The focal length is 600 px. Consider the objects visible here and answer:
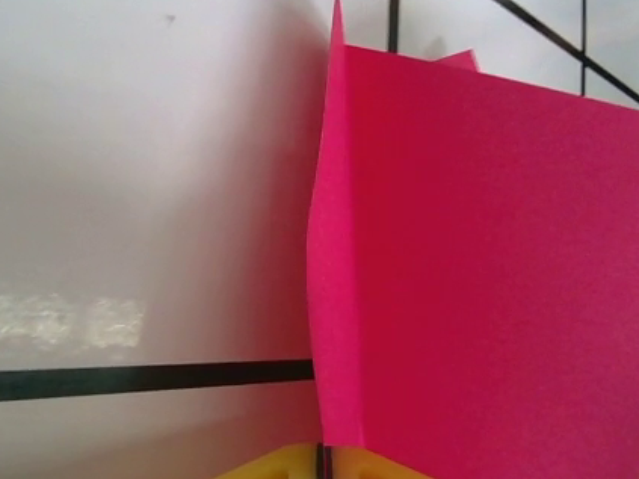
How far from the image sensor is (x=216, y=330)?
10.0 centimetres

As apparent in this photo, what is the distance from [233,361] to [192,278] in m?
0.016

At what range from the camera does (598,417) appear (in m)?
0.107

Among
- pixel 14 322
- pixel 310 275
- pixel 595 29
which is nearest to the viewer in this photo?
pixel 14 322

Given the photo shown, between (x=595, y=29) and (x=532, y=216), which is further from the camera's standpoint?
(x=595, y=29)

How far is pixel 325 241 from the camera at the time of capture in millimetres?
106

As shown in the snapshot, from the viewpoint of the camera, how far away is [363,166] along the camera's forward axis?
0.112 meters

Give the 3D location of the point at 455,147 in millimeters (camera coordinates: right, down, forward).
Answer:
(24, -16, 108)

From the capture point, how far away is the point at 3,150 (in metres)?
0.079

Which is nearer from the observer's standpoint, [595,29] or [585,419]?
[585,419]

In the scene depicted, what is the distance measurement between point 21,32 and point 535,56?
148 millimetres

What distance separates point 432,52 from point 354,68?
42 mm

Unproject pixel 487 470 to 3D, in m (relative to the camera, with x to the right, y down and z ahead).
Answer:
(0.031, 0.043, 0.110)

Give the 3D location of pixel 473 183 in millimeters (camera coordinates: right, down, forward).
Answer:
(28, -10, 108)

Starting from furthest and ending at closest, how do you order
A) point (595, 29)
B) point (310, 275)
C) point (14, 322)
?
point (595, 29) → point (310, 275) → point (14, 322)

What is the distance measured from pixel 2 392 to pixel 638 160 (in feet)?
0.350

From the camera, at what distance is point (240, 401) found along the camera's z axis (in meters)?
0.103

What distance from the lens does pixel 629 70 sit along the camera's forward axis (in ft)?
0.774

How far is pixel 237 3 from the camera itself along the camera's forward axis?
106mm

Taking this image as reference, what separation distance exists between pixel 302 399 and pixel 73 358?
4.5cm

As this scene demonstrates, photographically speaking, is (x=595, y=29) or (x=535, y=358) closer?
(x=535, y=358)

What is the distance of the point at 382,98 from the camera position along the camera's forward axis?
0.111m

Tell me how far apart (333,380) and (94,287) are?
0.043 m
